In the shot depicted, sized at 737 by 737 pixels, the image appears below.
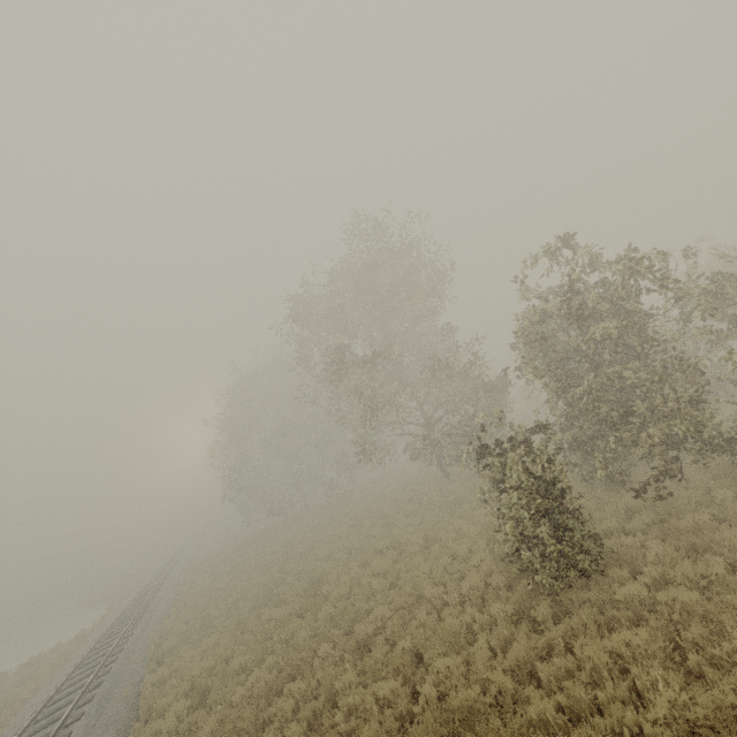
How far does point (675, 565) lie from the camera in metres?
7.26

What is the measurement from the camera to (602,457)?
10125 millimetres

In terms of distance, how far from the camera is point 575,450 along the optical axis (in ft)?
41.0

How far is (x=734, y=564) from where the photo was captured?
7.12 meters

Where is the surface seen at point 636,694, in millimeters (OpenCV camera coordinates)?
(3996, 4873, 5500)

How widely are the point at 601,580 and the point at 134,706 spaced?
46.3ft

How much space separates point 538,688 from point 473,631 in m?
2.17

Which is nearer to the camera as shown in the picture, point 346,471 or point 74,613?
point 346,471

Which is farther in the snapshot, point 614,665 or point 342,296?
point 342,296

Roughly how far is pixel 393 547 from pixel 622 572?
31.2 feet

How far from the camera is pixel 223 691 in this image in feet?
33.4

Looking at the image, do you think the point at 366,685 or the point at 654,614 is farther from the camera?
the point at 366,685

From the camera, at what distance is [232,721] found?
328 inches

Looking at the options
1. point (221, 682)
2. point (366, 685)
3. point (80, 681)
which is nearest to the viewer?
point (366, 685)

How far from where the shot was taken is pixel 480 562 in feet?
35.4

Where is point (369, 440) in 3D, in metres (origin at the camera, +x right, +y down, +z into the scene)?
(0.03, 4.24, 21.70)

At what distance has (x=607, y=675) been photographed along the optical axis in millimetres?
5426

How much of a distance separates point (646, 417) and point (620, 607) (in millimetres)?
4215

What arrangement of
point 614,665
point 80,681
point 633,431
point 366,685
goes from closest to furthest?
1. point 614,665
2. point 366,685
3. point 633,431
4. point 80,681

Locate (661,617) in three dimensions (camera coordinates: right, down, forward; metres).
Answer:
(5.05, 4.29, 6.34)

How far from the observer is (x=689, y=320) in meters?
10.6

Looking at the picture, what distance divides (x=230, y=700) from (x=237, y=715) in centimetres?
144
